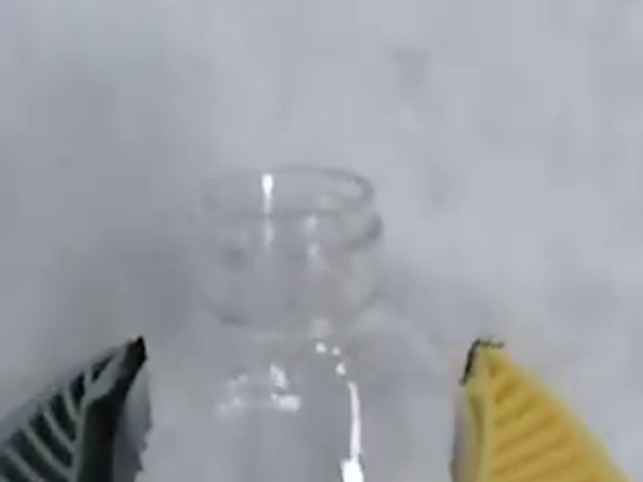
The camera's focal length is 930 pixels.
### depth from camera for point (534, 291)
5.5in.

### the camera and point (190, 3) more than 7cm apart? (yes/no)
Yes.

